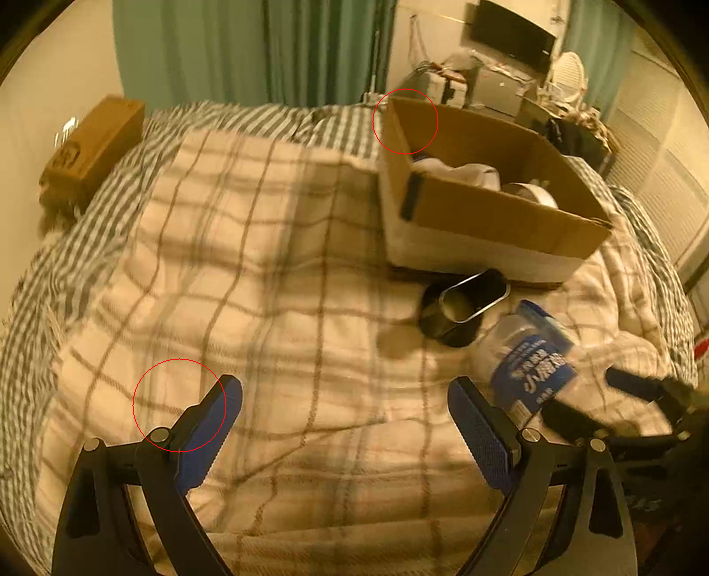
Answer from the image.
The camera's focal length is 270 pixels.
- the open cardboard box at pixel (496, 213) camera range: 15.9 centimeters
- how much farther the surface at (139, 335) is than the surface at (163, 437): 11.6 centimeters
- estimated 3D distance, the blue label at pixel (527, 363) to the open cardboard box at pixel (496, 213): 10.6 centimeters
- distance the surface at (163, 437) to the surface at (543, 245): 26.2 centimeters
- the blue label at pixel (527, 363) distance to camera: 15.4 centimeters
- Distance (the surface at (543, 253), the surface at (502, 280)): 4.9 centimeters
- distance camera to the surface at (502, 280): 19.4 centimeters
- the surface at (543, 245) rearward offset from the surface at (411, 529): 8.2 centimeters
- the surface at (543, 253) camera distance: 18.4 centimeters
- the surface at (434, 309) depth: 19.2 centimeters
